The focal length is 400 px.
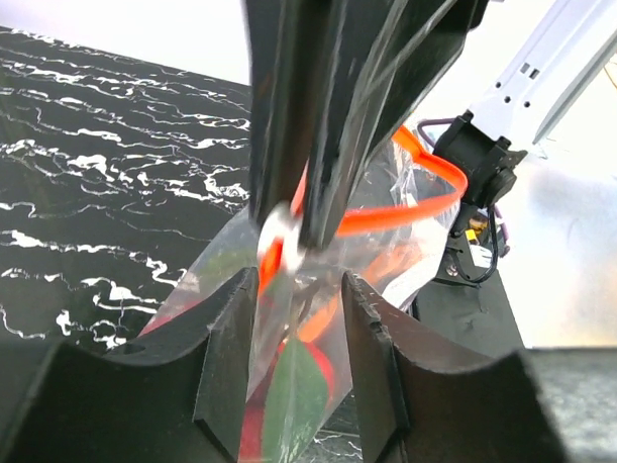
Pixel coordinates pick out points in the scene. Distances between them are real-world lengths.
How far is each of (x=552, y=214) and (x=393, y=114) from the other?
604 millimetres

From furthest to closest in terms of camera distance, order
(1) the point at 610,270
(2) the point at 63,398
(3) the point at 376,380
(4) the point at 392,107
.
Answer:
1. (1) the point at 610,270
2. (4) the point at 392,107
3. (3) the point at 376,380
4. (2) the point at 63,398

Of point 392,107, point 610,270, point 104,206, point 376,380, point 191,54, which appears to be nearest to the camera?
point 376,380

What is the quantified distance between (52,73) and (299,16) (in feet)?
2.036

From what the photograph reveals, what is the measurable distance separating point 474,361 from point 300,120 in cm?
6.5

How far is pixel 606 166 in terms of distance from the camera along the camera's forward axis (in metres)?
0.760

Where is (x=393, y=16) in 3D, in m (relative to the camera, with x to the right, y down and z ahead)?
(0.016, -0.040, 0.072)

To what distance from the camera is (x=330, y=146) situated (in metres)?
0.083

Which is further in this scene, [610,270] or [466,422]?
[610,270]

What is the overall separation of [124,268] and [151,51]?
0.444 metres

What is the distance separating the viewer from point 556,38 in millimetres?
343

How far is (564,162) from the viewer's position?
2.399ft

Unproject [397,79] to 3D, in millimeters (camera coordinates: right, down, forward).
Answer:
(25, -43, 112)

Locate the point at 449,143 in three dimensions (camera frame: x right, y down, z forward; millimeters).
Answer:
(154, -96, 429)

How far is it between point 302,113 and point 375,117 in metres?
0.018

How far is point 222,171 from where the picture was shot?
49.6 centimetres

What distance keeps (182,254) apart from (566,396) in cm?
39.7

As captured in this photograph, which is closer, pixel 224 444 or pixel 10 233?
pixel 224 444

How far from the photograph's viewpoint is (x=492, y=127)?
1.299ft

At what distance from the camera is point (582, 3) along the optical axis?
0.326 metres

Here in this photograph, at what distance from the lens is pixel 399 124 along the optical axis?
0.378 feet

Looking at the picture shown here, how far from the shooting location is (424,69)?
114mm

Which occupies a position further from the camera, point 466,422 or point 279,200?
point 279,200
